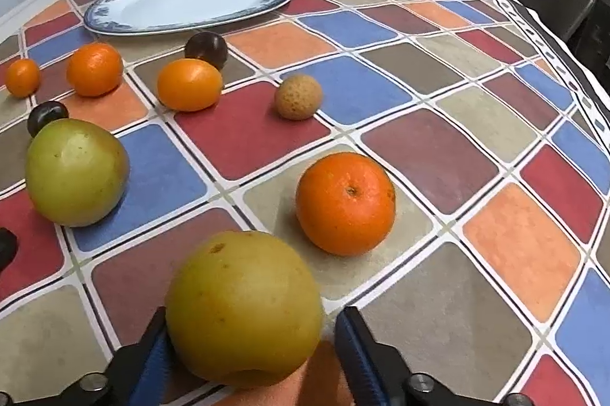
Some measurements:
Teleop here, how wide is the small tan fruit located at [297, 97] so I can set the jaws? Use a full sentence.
Edge to edge, the small tan fruit located at [297, 97] spans 0.026 m.

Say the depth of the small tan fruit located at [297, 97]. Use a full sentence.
The picture puts the small tan fruit located at [297, 97] at a depth of 0.181 m.

